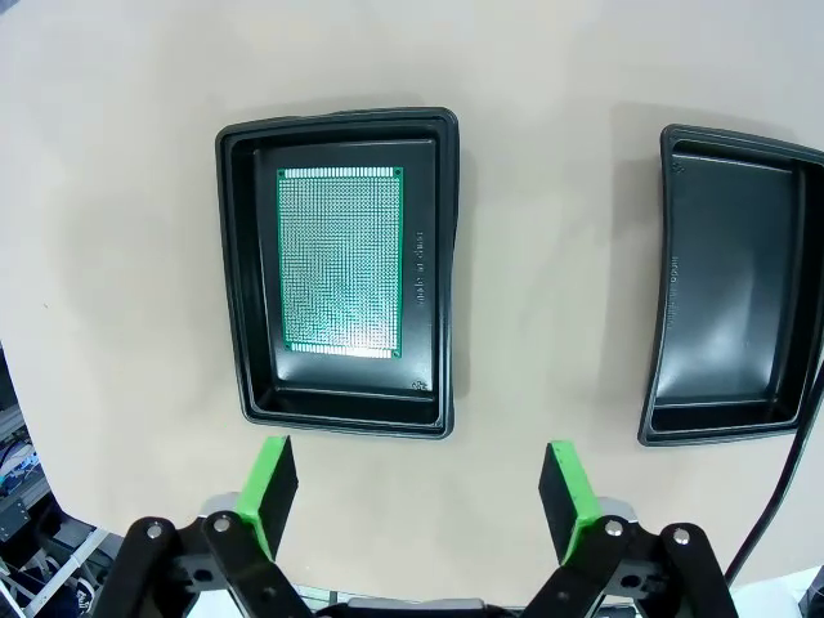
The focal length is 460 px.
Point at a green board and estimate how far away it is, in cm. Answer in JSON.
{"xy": [339, 213], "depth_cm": 27.3}
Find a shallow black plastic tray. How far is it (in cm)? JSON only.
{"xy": [737, 353], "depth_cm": 26.0}
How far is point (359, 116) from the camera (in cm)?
22.8
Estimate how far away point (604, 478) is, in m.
0.30
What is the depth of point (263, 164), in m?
0.27
